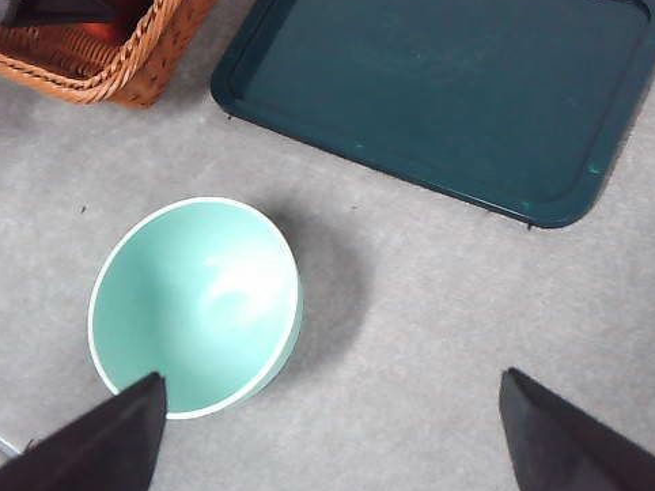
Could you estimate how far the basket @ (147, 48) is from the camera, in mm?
389 millimeters
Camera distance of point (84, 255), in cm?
42.1 centimeters
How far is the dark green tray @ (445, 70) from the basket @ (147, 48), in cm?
18.9 centimeters
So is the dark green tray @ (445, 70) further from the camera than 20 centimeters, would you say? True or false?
true
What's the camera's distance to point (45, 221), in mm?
440 millimeters
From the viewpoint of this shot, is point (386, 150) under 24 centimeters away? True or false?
false
